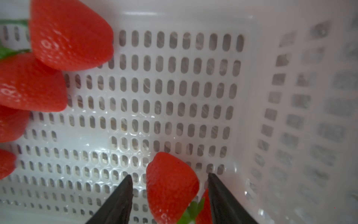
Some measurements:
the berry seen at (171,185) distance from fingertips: 0.8 in.
